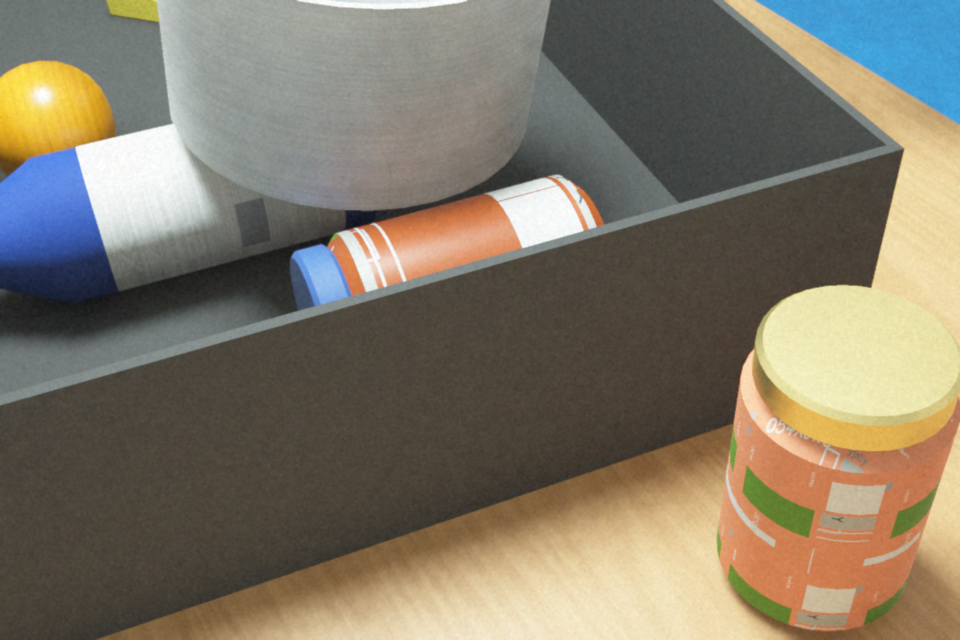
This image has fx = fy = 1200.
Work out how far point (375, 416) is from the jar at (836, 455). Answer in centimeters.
The distance is about 15.3 centimetres.
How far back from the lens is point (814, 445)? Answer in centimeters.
The camera is 36.5 centimetres from point (814, 445).
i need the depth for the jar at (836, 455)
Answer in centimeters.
It's about 36.3 centimetres away.
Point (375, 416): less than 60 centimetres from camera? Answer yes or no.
Yes.
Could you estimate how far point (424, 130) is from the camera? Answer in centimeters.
Point (424, 130) sits about 48.0 centimetres away.
